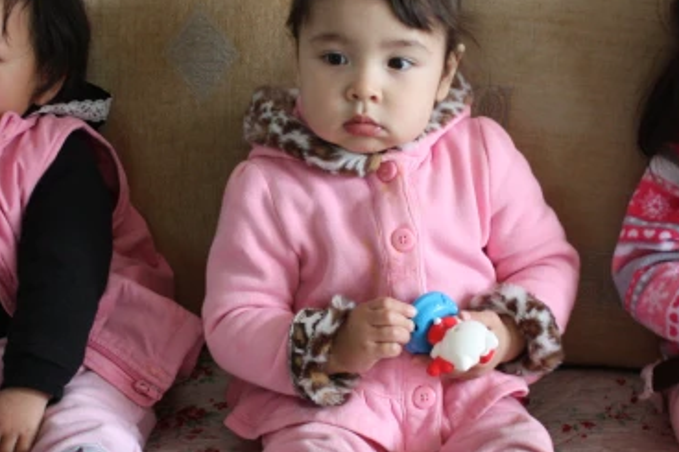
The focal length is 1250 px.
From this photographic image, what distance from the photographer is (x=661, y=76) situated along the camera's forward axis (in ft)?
4.98

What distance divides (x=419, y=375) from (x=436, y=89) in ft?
1.09

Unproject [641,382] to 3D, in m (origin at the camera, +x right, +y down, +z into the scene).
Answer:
(0.38, 0.20, 1.57)

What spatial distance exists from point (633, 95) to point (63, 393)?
2.55 ft

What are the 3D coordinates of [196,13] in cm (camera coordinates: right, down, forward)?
(-18, -27, 162)

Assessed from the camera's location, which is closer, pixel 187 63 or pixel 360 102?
pixel 360 102

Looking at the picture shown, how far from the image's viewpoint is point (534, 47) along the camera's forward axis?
1.55m

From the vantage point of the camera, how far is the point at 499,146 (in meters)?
1.49

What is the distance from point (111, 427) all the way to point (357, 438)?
0.27 m

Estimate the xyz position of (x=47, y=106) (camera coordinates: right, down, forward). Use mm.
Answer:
(-366, -150, 1572)

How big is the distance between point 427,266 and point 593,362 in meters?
0.33

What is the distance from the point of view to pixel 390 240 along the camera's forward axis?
141cm

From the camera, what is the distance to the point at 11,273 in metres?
1.51

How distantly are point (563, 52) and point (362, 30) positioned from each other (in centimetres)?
31

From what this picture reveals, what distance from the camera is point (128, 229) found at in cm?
162

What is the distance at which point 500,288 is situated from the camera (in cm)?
141

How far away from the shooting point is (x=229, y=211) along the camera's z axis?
1.47m

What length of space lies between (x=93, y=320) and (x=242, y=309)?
0.63ft

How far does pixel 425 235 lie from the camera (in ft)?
4.68
